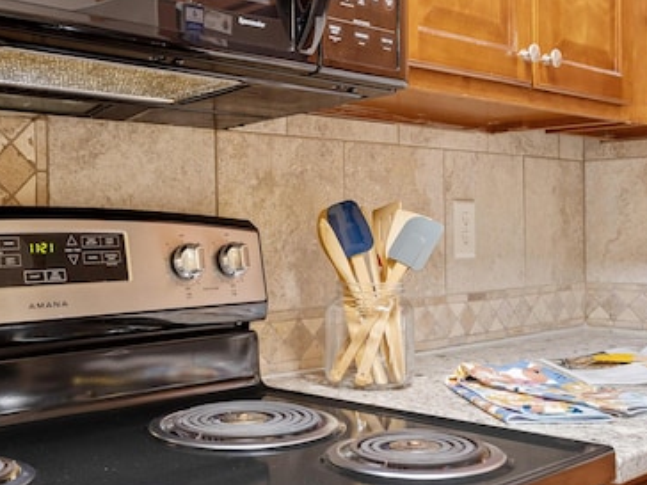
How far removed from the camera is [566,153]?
2.12 m

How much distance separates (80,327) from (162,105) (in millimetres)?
308

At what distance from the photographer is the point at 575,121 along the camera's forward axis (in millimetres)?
1748

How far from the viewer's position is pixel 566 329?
212cm

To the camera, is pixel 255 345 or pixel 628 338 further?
pixel 628 338

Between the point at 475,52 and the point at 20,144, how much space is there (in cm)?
68

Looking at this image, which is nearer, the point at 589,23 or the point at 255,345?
the point at 255,345

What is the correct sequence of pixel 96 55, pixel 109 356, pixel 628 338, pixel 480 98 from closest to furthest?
pixel 96 55, pixel 109 356, pixel 480 98, pixel 628 338

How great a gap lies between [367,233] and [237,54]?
44cm

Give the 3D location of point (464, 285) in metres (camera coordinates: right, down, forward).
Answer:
(0.28, 0.09, 1.83)

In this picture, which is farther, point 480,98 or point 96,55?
point 480,98

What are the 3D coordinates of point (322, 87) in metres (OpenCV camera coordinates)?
(0.00, -0.19, 1.12)

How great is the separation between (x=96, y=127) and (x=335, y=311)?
44 centimetres

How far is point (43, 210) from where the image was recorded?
106cm

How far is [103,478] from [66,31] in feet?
1.38

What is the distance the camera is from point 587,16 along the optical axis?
1615mm

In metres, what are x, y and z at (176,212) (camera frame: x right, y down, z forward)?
(-0.21, -0.04, 1.29)

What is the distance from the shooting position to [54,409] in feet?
3.47

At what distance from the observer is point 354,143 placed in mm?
1599

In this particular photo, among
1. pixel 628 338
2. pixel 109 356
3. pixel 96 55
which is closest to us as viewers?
pixel 96 55

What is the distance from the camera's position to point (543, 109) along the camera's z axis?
1546 millimetres

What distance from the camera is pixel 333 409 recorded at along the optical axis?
1165 mm

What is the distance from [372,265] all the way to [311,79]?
348 mm
